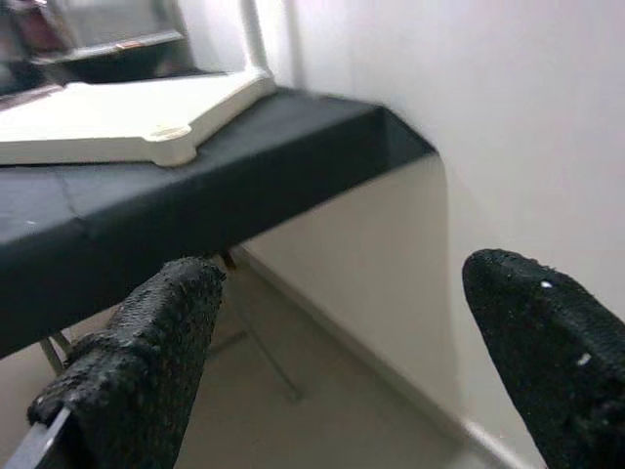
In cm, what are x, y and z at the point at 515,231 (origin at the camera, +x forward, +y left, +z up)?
(51.7, -26.1, 0.3)

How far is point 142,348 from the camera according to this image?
0.062 meters

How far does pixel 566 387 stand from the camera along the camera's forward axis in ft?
0.213

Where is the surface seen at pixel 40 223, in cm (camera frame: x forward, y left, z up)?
(36.1, 25.8, 0.9)

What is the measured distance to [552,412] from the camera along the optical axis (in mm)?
69

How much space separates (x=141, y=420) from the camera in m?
0.061

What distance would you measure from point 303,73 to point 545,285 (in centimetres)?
73.0

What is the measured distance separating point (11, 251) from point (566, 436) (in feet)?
1.375

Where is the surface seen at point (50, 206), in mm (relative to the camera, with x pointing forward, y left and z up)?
(385, 265, 26)

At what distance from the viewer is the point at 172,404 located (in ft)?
0.230

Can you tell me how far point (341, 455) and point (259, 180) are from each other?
69.0 centimetres

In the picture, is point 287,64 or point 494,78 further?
point 287,64

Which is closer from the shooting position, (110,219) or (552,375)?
(552,375)

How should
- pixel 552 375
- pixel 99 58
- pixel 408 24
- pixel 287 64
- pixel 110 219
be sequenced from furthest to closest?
1. pixel 99 58
2. pixel 287 64
3. pixel 408 24
4. pixel 110 219
5. pixel 552 375

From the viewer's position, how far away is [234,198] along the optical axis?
1.493 feet

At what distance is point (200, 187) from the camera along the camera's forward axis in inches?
17.00

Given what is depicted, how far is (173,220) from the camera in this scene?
418mm

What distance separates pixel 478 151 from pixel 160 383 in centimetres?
52.0

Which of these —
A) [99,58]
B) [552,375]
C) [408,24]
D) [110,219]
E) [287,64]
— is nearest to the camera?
[552,375]

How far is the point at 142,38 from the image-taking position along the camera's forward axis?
1032mm

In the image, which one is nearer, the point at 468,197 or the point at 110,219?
the point at 110,219

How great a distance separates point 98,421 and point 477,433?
904 mm

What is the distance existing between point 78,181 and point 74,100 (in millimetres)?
471
